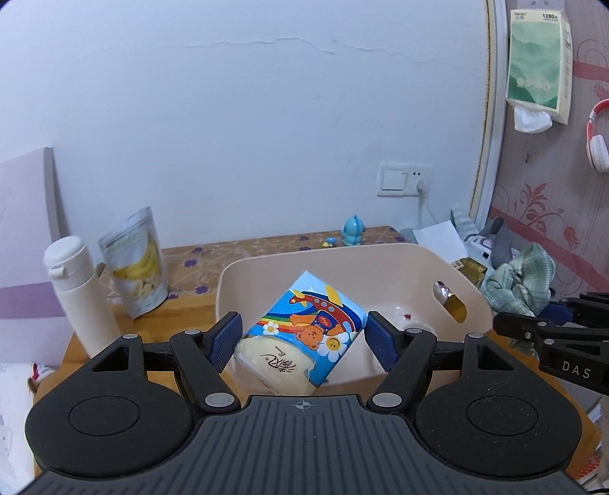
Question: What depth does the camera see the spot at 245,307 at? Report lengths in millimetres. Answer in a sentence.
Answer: The z-distance from the camera to the spot at 245,307 is 367 millimetres.

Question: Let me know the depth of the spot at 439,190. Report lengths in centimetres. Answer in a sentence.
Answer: From where the picture was taken, the spot at 439,190 is about 74.9 centimetres away.

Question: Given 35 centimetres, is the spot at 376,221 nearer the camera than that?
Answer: No.

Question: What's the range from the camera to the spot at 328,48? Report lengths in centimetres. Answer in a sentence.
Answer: The estimated depth of the spot at 328,48 from the camera is 49.2 centimetres.

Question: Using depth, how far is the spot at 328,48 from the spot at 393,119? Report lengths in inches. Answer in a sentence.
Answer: As the crow flies, the spot at 328,48 to the spot at 393,119 is 9.2 inches.

